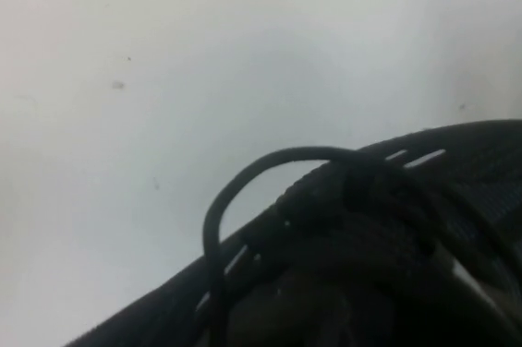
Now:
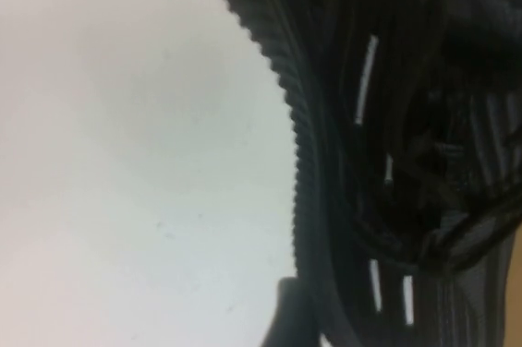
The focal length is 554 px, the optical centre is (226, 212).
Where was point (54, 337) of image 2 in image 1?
out of view
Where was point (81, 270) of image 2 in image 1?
out of view
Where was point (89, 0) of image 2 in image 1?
[58, 129]
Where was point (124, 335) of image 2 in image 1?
out of view
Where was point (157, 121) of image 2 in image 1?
[149, 266]
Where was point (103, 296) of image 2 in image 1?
out of view
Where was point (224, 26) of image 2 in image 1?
[221, 132]
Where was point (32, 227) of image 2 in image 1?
out of view
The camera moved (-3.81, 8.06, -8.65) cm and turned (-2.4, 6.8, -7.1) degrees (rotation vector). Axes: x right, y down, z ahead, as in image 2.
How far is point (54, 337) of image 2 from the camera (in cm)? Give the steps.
Match in image 1: out of view, so can't triangulate
Depth by eye: about 36.6 cm
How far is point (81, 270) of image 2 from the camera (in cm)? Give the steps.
Match in image 1: out of view, so can't triangulate
Depth by eye: about 38.1 cm
